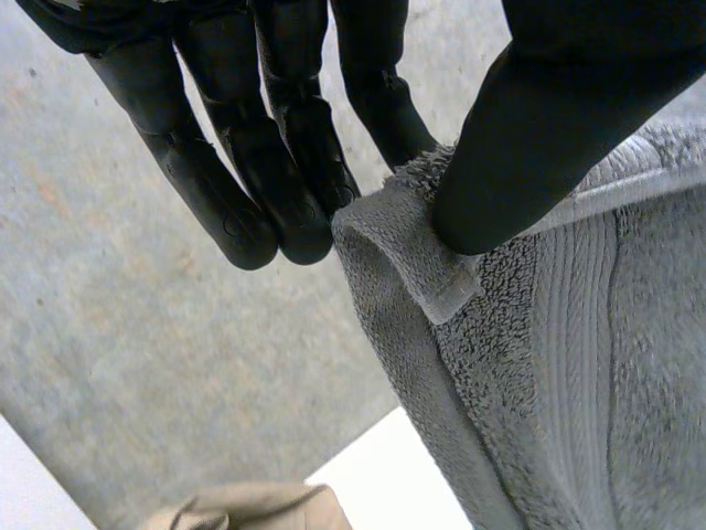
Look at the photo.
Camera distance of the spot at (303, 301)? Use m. 0.713 meters.
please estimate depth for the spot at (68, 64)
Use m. 0.606 meters.
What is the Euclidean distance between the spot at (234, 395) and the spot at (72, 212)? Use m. 0.363 meters.
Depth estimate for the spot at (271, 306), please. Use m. 0.699 meters.
